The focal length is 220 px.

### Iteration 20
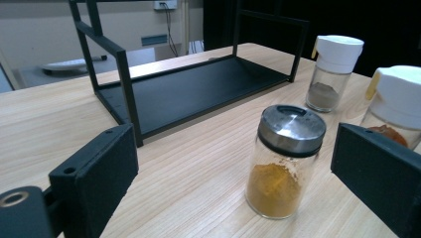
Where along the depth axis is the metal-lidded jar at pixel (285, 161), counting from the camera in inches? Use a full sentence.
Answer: Measured from the camera, the metal-lidded jar at pixel (285, 161) is 7.8 inches away.
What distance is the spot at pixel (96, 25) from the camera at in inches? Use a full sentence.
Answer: In camera coordinates, the spot at pixel (96, 25) has a depth of 11.7 inches.
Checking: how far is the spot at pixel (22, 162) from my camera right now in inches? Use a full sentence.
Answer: Along the camera's viewing axis, the spot at pixel (22, 162) is 11.6 inches out.

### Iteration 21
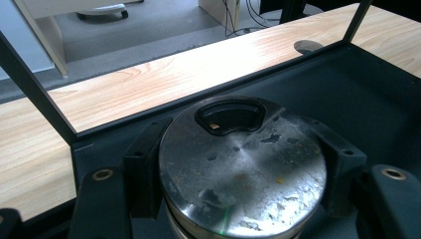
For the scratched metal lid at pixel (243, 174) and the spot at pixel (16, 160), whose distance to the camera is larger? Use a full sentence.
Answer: Seen from the camera, of the scratched metal lid at pixel (243, 174) and the spot at pixel (16, 160) the further one is the spot at pixel (16, 160).
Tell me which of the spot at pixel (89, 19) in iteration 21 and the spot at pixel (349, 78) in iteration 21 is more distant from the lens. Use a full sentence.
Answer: Of the spot at pixel (89, 19) in iteration 21 and the spot at pixel (349, 78) in iteration 21, the more remote from the camera is the spot at pixel (89, 19) in iteration 21.
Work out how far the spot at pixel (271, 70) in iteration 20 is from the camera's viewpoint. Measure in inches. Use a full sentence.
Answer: The estimated depth of the spot at pixel (271, 70) in iteration 20 from the camera is 23.7 inches.
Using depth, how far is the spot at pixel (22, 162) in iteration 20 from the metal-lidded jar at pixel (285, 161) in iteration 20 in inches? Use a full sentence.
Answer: The metal-lidded jar at pixel (285, 161) in iteration 20 lies at a distance from the spot at pixel (22, 162) in iteration 20 of about 13.5 inches.
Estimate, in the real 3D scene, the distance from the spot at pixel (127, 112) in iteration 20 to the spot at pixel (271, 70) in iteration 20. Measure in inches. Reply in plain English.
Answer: Straight-line distance, the spot at pixel (127, 112) in iteration 20 to the spot at pixel (271, 70) in iteration 20: 17.0 inches.
